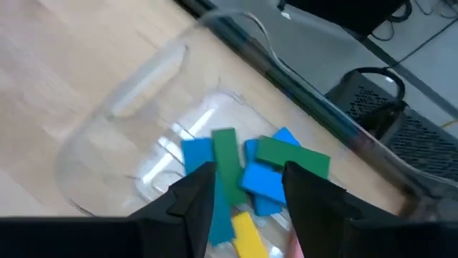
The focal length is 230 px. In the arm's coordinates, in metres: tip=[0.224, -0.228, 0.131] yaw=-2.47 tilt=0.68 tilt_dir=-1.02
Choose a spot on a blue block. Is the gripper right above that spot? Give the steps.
Blue block: at (197, 147)
Spot straight below the gripper: (229, 187)
Error right in the image ≈ -0.033 m
Error up in the image ≈ 0.036 m
Image right, in the arm's axes = (cos(yaw), sin(yaw)) = (cos(-2.47), sin(-2.47)) = (-0.783, -0.622)
Image up, in the arm's axes = (-sin(yaw), cos(yaw)) = (0.622, -0.783)
Move = error right × image right + error up × image up = -0.033 × (-0.783, -0.622) + 0.036 × (0.622, -0.783) = (0.048, -0.008) m
Goal = tip + move = (0.224, -0.228) + (0.048, -0.008) = (0.272, -0.236) m
Length of the move = √(0.048² + (-0.008)²) = 0.049 m
Lined up (within 0.02 m)? 0.049 ≥ 0.02, so no
